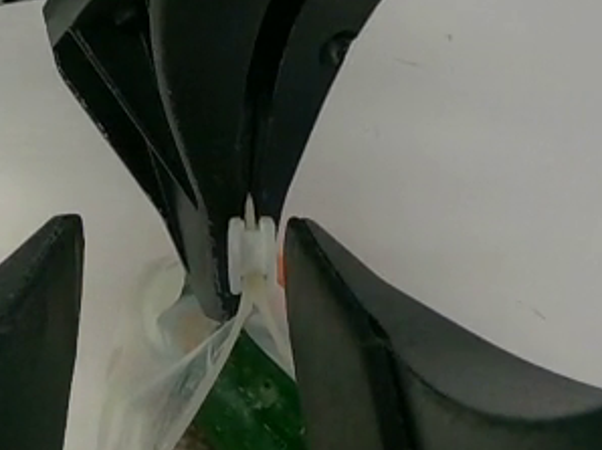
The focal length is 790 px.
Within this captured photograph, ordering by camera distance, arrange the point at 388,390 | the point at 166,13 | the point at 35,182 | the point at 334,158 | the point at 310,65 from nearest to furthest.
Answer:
the point at 388,390 < the point at 166,13 < the point at 310,65 < the point at 35,182 < the point at 334,158

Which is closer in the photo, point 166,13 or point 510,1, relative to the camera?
point 166,13

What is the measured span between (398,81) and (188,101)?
321 mm

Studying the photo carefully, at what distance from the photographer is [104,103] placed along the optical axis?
0.18 meters

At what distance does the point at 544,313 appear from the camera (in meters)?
0.46

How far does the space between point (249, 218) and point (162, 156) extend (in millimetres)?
24

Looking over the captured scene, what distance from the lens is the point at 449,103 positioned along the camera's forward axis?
0.46 meters

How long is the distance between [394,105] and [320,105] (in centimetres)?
29.1

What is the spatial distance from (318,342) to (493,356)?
0.104 feet

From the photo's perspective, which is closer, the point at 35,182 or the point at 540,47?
the point at 35,182

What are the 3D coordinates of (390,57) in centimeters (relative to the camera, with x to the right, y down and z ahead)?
(5.0, -9.4, 44.8)

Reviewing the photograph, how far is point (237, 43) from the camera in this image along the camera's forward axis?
13.2cm

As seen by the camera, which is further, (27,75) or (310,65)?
(27,75)

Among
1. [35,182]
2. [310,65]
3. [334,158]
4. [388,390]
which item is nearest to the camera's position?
[388,390]

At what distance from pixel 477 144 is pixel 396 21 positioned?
0.271 ft

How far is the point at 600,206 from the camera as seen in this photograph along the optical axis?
0.48 metres

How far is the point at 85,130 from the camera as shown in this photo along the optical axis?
1.283 feet

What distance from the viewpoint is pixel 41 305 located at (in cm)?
10.5

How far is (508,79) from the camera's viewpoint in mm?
469

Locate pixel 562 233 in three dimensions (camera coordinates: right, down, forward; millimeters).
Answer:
(144, 3, 466)

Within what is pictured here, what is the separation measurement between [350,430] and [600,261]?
0.41 metres

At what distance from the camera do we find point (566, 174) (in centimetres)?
47.2

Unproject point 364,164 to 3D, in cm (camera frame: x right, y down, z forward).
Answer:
(3.3, -3.3, 43.5)
